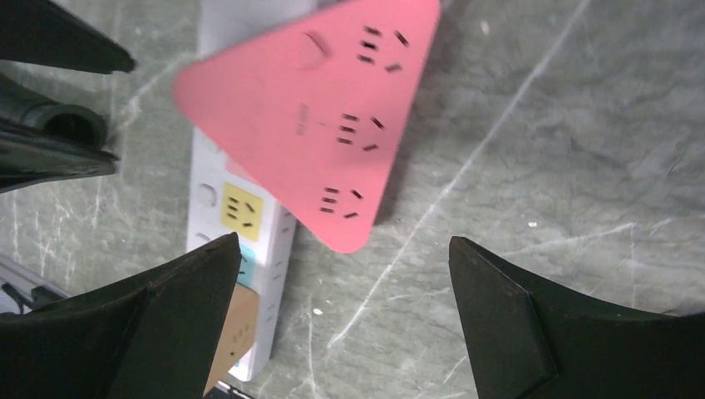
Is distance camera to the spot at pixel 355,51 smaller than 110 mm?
No.

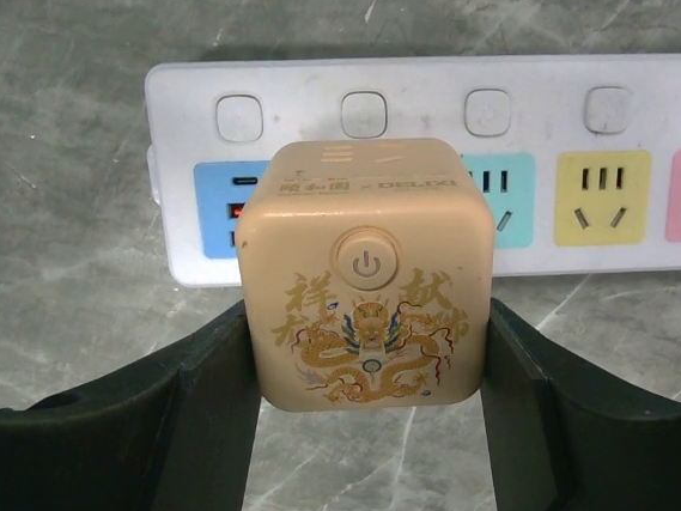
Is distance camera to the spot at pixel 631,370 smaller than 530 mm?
Yes.

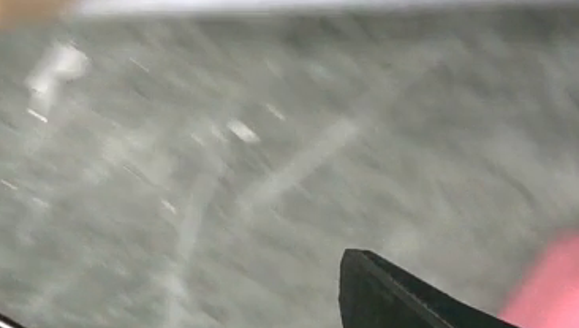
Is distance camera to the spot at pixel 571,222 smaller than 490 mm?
Yes.

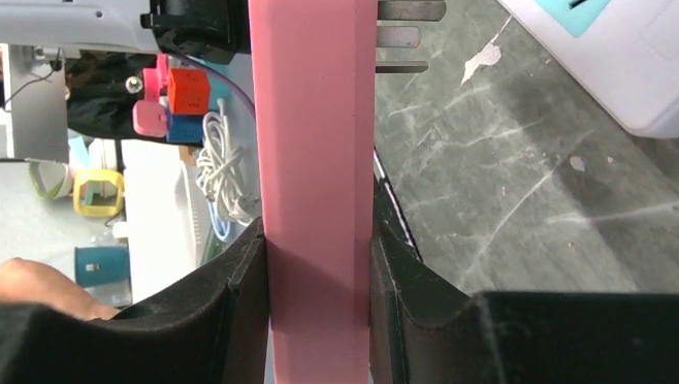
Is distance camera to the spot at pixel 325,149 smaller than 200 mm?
Yes.

